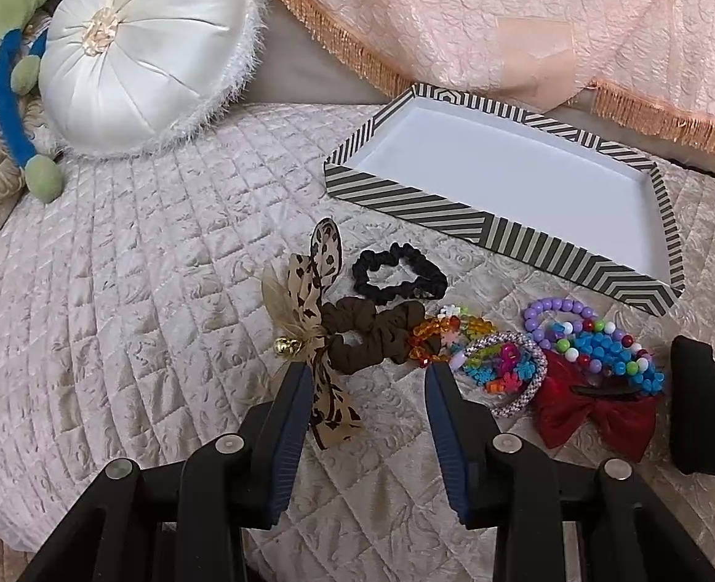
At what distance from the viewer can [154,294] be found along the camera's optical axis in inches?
10.96

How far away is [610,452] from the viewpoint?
18.4cm

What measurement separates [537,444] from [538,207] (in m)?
0.23

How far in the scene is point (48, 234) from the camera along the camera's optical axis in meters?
0.34

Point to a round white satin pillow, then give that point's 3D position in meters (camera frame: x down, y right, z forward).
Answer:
[148,39], at (-0.304, -0.262, 0.338)

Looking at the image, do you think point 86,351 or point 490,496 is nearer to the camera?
point 490,496

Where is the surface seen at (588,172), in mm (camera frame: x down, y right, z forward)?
(-137, 271, 370)

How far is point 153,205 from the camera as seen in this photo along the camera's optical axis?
1.170ft

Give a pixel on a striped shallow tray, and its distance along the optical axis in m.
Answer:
[492,228], 0.278 m

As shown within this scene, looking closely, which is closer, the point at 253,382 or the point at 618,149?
the point at 253,382

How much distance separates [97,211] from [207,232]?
17.1 centimetres

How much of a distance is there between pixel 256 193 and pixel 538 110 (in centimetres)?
37.7

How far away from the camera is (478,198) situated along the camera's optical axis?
1.109 feet

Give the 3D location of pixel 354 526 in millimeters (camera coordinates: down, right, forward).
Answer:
(127, -3, 176)

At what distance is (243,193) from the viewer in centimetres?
36.3

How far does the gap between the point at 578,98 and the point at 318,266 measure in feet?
1.42

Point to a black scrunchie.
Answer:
(400,273)

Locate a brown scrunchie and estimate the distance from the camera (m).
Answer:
[370,339], 0.227 m

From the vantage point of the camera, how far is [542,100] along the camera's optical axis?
0.41m

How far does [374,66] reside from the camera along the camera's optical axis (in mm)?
456

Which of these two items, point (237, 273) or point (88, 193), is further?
point (88, 193)

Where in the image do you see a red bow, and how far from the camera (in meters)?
(597, 419), 0.192 meters

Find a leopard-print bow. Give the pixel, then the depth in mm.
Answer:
(323,255), 237 mm
